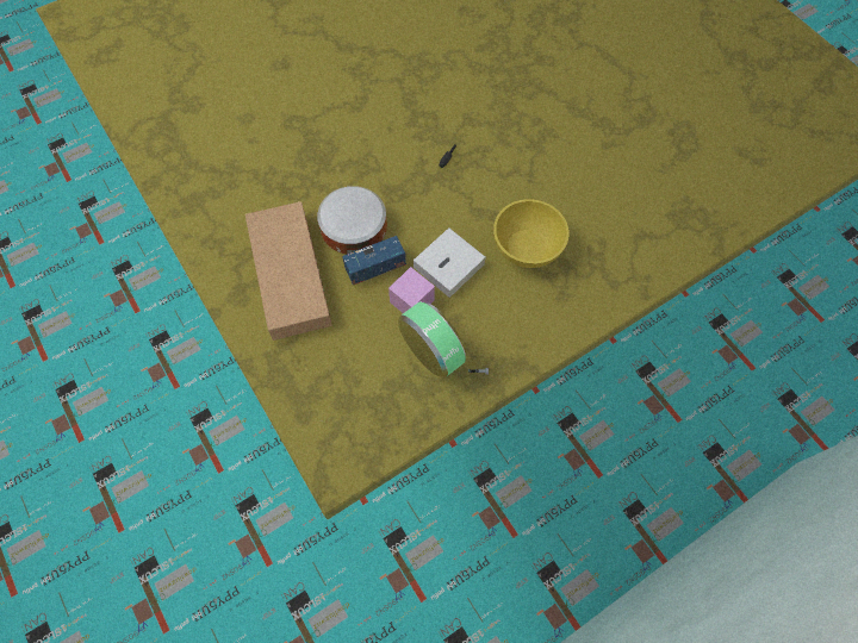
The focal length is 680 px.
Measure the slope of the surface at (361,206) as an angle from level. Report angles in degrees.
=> About 0 deg
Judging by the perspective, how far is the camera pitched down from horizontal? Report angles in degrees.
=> About 65 deg
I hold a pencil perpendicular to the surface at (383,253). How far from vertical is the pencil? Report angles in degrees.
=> About 1 deg
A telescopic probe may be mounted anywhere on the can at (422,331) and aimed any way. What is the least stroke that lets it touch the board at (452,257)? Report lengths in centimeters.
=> About 5 centimetres
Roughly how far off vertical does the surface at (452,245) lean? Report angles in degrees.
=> About 90 deg
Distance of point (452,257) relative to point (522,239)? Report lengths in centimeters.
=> About 10 centimetres
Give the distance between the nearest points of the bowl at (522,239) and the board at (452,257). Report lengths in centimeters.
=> About 2 centimetres
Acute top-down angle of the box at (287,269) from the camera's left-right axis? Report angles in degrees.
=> About 74 deg
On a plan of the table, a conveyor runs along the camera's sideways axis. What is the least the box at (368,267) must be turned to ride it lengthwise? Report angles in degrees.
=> About 24 deg
